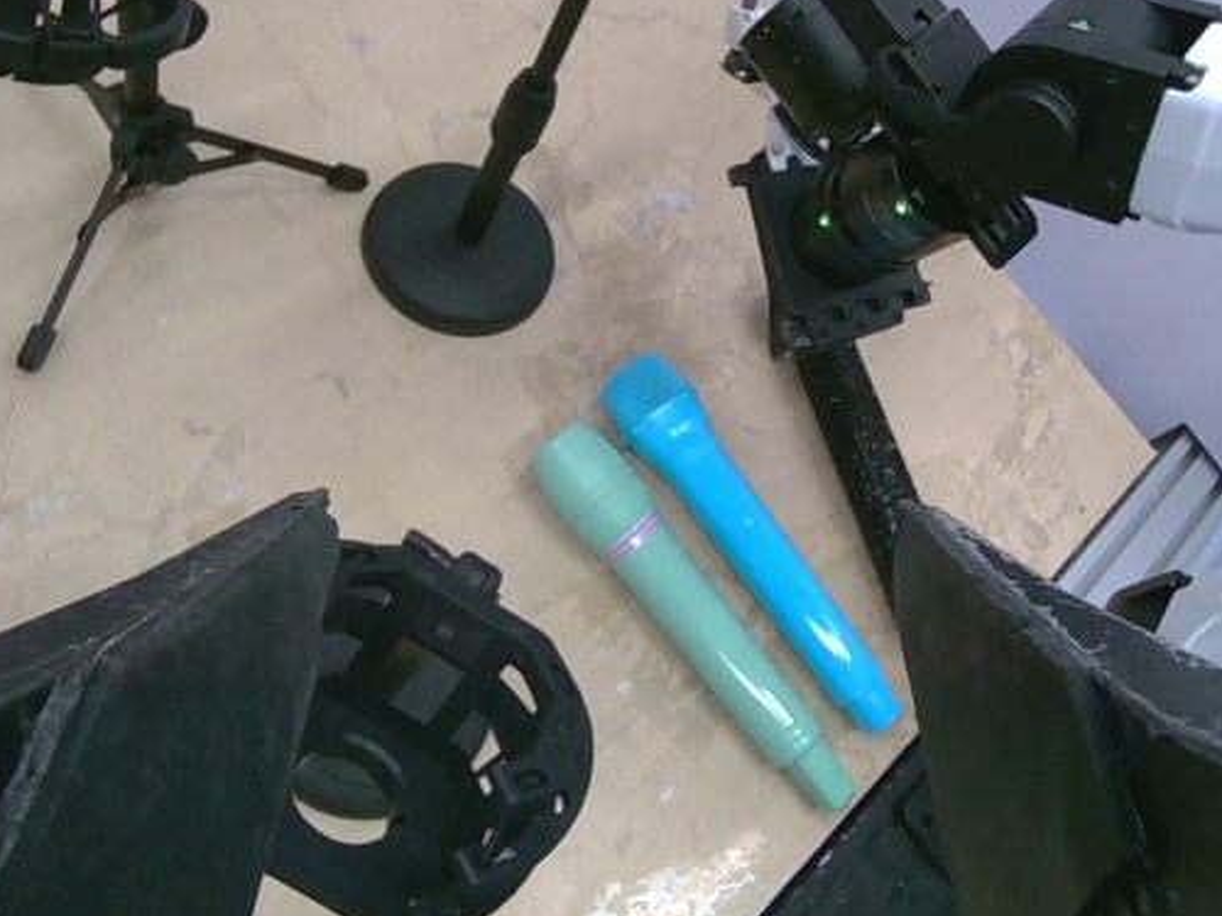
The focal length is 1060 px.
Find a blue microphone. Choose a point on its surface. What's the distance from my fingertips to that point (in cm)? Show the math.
Where the fingertips would meet: at (616, 520), depth ≈ 14.8 cm
Blue microphone: at (652, 400), depth ≈ 56.4 cm
Forward = object depth − fingertip depth = 56.4 − 14.8 = 41.6 cm
Right of the fingertips ≈ -0.3 cm
Down from the fingertips ≈ 0.4 cm
Distance = √(forward² + right² + down²) = √(41.6² + (-0.3)² + 0.4²) = 41.6 cm
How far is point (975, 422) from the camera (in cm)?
71.6
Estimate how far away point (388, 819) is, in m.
0.288
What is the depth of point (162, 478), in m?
0.486
